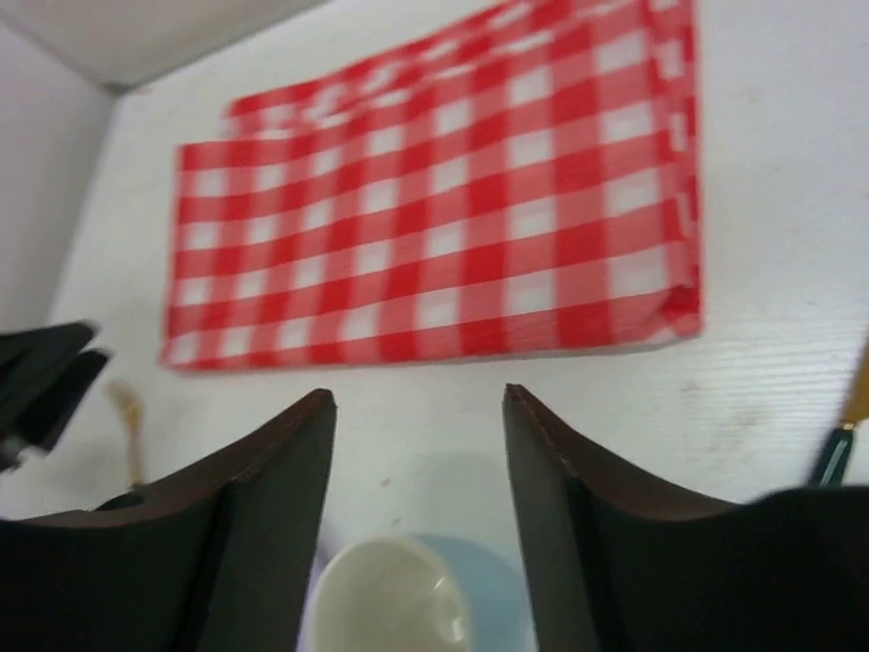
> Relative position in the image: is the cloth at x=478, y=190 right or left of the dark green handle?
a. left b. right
a
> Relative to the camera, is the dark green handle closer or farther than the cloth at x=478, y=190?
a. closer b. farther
a
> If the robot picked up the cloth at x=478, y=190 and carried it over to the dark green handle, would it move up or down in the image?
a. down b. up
a
